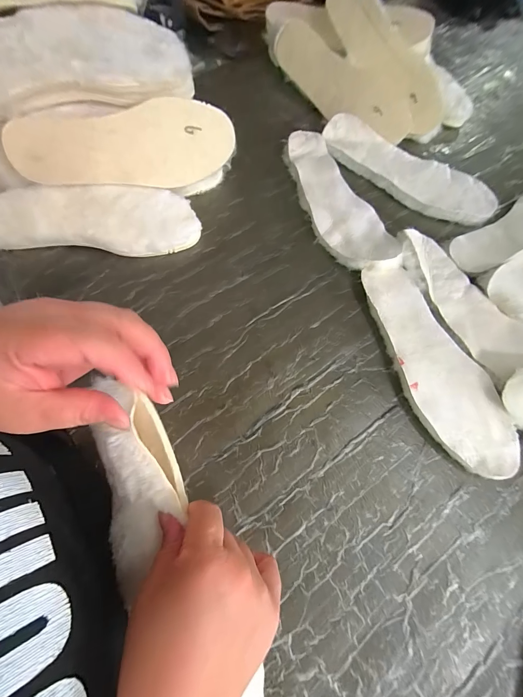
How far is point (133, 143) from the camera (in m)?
0.367
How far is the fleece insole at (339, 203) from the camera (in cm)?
43.7
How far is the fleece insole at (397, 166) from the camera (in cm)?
46.7
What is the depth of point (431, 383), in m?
0.346
